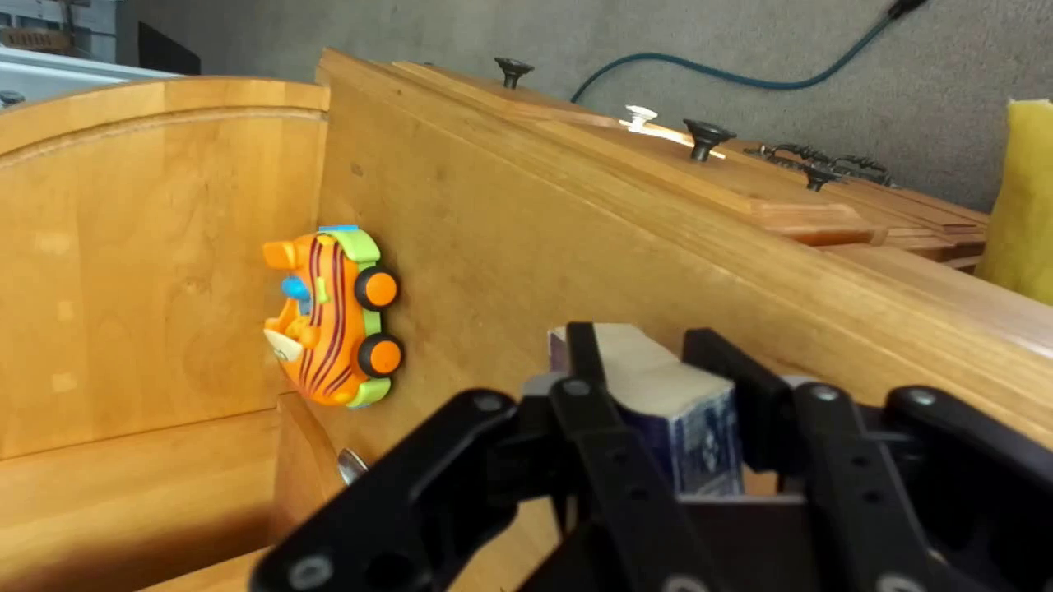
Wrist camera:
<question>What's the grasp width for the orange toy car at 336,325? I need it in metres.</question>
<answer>0.082 metres.</answer>
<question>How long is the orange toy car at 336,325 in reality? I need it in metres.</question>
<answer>0.116 metres.</answer>
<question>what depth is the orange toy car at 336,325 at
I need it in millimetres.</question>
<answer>376 millimetres.</answer>
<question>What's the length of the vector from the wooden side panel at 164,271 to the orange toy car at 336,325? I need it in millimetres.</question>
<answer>154 millimetres.</answer>
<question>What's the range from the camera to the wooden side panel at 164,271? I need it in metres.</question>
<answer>0.431 metres.</answer>
